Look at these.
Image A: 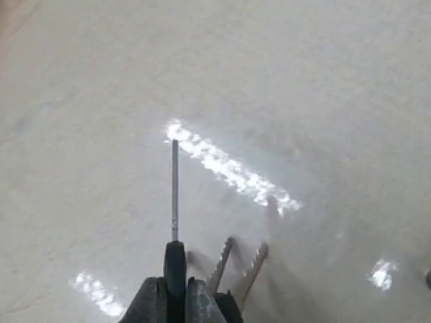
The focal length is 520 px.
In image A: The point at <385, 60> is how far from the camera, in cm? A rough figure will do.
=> 21 cm.
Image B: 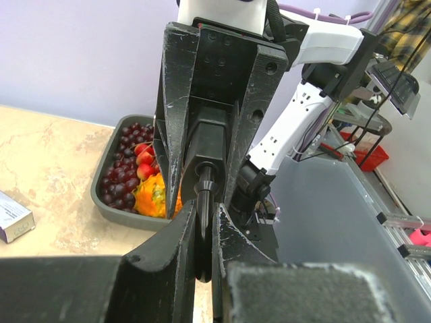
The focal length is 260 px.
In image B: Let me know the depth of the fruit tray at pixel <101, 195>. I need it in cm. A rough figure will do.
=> 53 cm.
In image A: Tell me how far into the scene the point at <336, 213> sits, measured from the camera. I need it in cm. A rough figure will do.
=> 20 cm.
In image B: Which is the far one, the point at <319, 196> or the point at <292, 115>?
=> The point at <319, 196>.
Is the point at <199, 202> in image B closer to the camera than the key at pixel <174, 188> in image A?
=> Yes.
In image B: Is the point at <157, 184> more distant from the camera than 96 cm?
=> No.
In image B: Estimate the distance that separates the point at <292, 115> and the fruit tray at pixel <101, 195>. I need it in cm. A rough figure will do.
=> 42 cm.
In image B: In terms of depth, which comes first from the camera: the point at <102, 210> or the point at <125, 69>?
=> The point at <102, 210>.
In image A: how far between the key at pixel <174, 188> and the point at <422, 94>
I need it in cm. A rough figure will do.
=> 11 cm.
